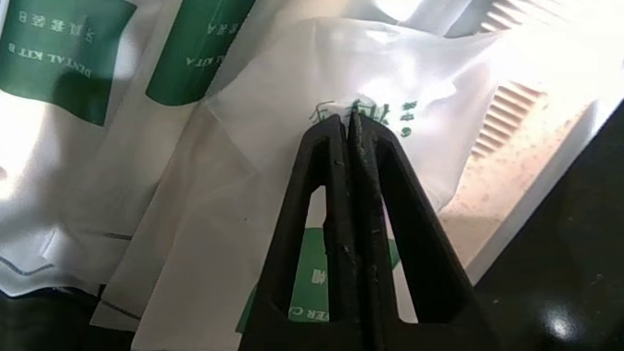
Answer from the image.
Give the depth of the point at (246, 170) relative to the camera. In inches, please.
~5.1 in.
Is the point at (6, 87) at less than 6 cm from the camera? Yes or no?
No.
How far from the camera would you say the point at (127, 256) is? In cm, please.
~14.9 cm.
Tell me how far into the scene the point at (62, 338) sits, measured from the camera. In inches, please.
~6.0 in.
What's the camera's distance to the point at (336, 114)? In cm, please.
~12.1 cm.
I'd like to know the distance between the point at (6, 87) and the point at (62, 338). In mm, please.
~66 mm.
